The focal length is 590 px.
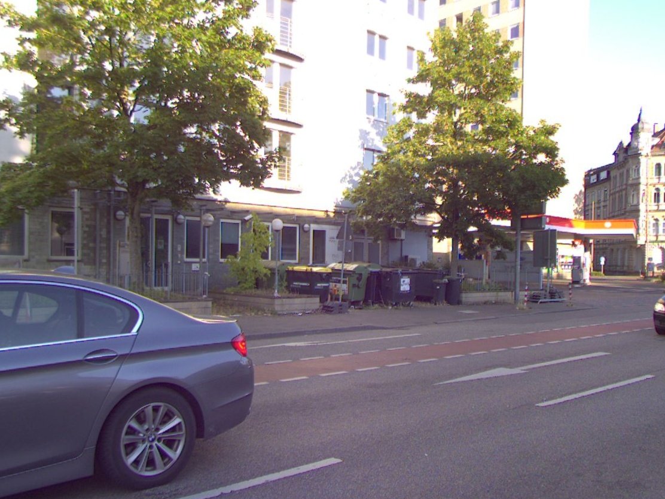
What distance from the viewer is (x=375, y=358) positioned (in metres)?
9.93

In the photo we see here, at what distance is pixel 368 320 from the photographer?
16.7 metres

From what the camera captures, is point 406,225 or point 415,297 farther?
point 406,225

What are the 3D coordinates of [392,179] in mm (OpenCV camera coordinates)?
(2249, -2506, 22256)

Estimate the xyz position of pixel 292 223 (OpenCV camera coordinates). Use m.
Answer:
(-1.74, -1.08, 25.71)

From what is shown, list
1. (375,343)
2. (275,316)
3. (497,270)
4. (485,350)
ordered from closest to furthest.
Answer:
1. (485,350)
2. (375,343)
3. (275,316)
4. (497,270)

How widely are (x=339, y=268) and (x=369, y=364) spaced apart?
1141 centimetres

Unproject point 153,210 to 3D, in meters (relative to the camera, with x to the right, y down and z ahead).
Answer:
(-6.37, -1.32, 21.16)

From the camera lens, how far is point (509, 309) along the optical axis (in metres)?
21.1

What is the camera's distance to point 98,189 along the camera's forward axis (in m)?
19.8

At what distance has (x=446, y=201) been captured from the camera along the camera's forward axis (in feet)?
76.7

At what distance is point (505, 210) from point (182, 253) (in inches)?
562

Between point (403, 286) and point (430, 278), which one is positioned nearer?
point (403, 286)

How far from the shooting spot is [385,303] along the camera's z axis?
67.5ft

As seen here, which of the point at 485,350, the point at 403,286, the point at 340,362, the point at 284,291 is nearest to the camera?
the point at 340,362

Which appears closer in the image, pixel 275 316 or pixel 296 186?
pixel 275 316

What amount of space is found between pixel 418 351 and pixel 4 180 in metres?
10.8

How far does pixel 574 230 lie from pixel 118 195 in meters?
34.2

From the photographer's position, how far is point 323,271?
62.7 ft

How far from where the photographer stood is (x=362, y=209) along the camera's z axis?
2319cm

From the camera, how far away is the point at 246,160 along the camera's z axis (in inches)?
628

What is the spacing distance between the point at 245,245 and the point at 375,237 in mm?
6026

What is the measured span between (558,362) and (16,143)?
1660 centimetres
